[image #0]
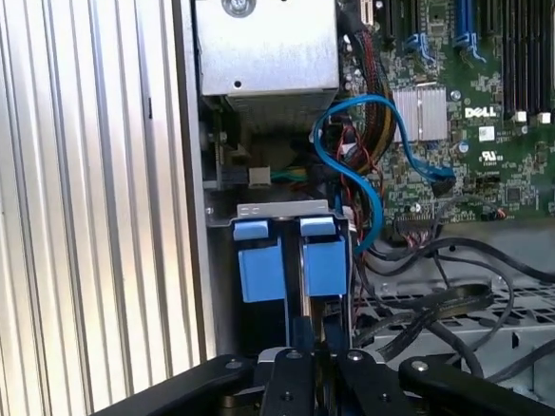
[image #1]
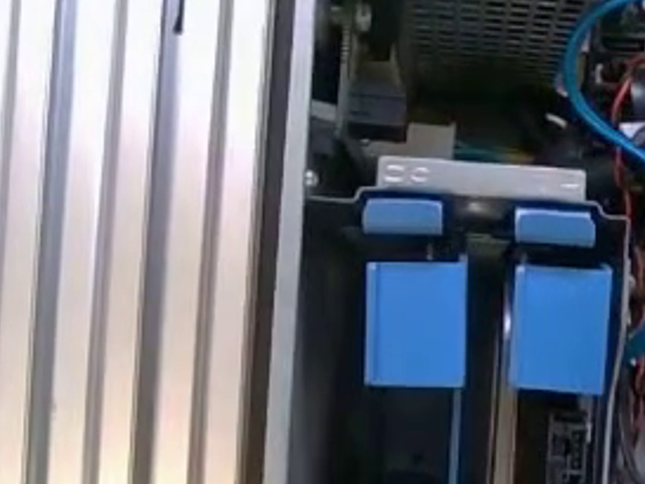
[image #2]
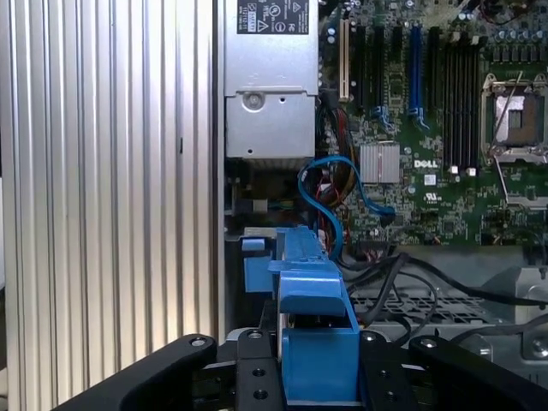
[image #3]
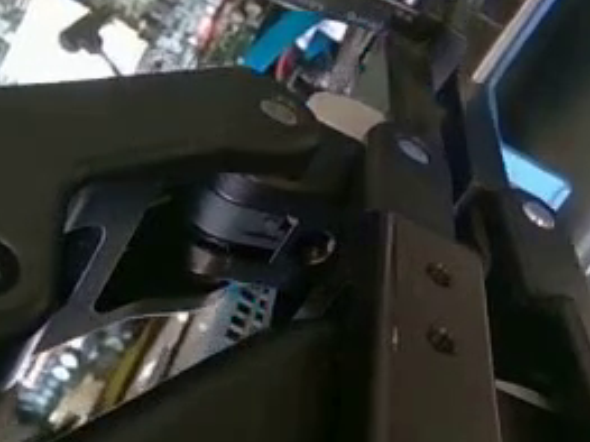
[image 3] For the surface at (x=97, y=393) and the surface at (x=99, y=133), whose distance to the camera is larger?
the surface at (x=97, y=393)
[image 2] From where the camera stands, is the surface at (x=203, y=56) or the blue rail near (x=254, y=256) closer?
the blue rail near (x=254, y=256)
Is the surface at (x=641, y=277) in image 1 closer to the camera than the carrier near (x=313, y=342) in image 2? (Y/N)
N
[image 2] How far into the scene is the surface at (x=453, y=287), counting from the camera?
39.4 cm
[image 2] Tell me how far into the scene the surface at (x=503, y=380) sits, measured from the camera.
8.6 cm
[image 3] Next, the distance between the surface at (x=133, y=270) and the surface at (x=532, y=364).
4.7 cm
